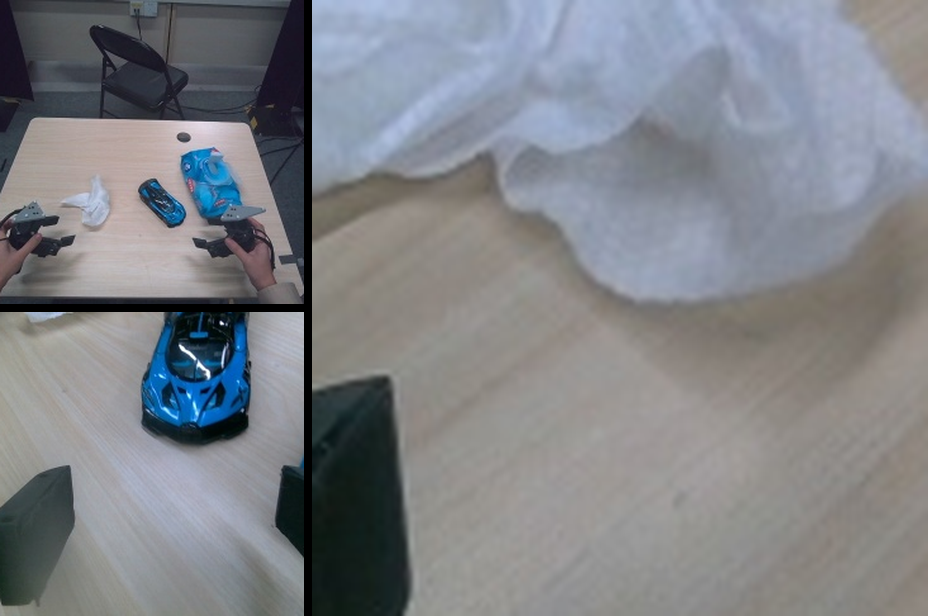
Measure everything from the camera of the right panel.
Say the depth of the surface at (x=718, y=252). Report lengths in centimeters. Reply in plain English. The distance from the camera to the surface at (x=718, y=252) is 17.1 centimeters.
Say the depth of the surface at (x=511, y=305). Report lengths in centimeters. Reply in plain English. The distance from the camera to the surface at (x=511, y=305) is 16.3 centimeters.
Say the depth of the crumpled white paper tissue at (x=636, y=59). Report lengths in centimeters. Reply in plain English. The distance from the camera to the crumpled white paper tissue at (x=636, y=59) is 16.8 centimeters.
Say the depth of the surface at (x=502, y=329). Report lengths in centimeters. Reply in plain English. The distance from the camera to the surface at (x=502, y=329) is 16.0 centimeters.
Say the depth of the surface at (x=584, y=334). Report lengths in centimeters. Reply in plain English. The distance from the camera to the surface at (x=584, y=334) is 16.2 centimeters.
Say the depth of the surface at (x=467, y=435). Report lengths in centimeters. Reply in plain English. The distance from the camera to the surface at (x=467, y=435) is 14.9 centimeters.
